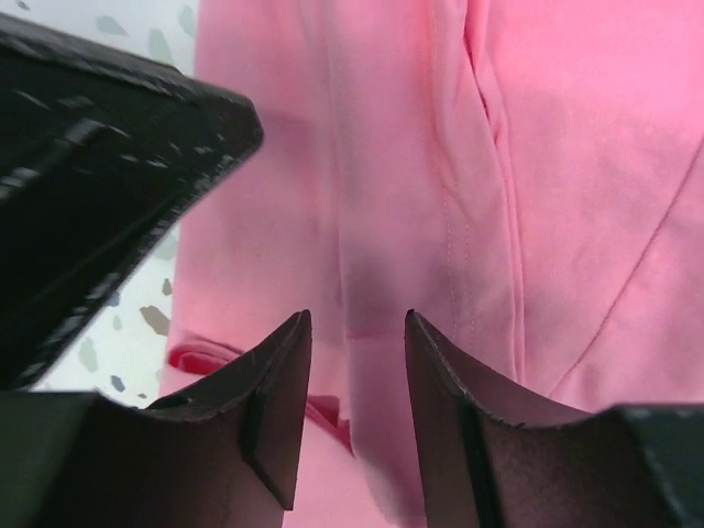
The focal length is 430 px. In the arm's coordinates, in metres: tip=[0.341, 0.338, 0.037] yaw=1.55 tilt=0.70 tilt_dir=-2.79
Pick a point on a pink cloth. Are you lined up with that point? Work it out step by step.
Pink cloth: pixel (482, 165)
Going straight down, the gripper lands at: (366, 311)
Offset right in the picture ≈ 0.038 m
Offset up in the picture ≈ 0.053 m
Picture right, in the arm's axes = (cos(yaw), sin(yaw)) = (cos(1.55), sin(1.55)) = (0.021, 1.000)
Picture up, in the arm's axes = (-sin(yaw), cos(yaw)) = (-1.000, 0.021)
Move = offset right × picture right + offset up × picture up = 0.038 × (0.021, 1.000) + 0.053 × (-1.000, 0.021) = (-0.052, 0.039) m
Target = tip + move = (0.341, 0.338) + (-0.052, 0.039) = (0.289, 0.377) m
Length of the move = √((-0.052)² + 0.039²) = 0.065 m
Lined up (within 0.02 m)? 0.065 ≥ 0.02, so no
